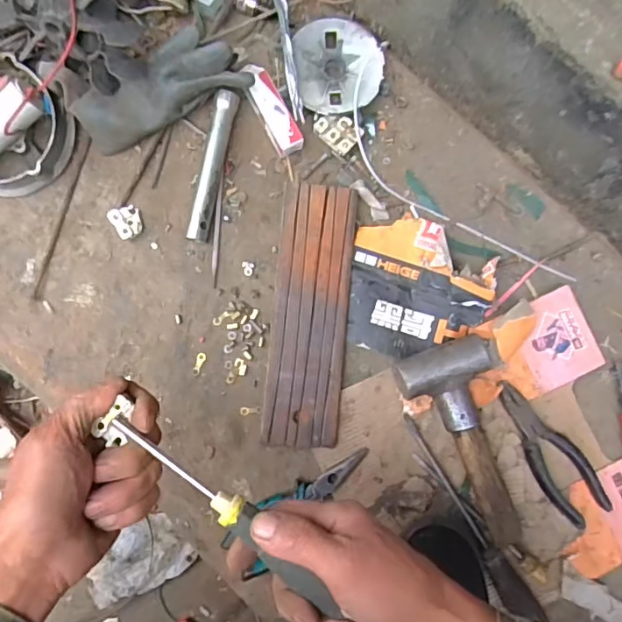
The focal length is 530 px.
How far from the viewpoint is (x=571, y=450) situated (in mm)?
537

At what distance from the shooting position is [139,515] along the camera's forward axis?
0.352m

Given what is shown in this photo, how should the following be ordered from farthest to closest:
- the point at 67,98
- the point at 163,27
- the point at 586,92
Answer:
1. the point at 163,27
2. the point at 67,98
3. the point at 586,92

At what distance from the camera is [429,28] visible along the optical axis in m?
0.515

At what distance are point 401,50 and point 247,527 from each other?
1.619 ft

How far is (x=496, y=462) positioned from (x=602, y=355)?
6.45 inches

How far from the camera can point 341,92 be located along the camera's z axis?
1.851 feet

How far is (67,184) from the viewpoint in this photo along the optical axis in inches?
21.49

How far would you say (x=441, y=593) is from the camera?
1.034 feet

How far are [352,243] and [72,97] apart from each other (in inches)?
11.92

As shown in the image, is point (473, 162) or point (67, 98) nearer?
point (67, 98)

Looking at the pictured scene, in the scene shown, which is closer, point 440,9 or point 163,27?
point 440,9

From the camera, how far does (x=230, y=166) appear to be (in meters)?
0.562

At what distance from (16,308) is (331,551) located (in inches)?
16.33

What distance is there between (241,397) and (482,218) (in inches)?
12.57

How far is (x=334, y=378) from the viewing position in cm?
53.5

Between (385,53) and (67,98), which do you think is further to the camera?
(385,53)

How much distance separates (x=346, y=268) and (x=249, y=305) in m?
0.106

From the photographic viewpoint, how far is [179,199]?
55.4 cm

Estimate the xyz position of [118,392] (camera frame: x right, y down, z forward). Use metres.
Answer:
(-0.125, 0.053, 0.347)

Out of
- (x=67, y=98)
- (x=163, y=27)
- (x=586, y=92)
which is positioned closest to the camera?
(x=586, y=92)

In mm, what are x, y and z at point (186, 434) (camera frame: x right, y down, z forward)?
(-126, 124, 537)

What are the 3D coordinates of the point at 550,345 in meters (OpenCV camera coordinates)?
(0.251, 0.036, 0.558)
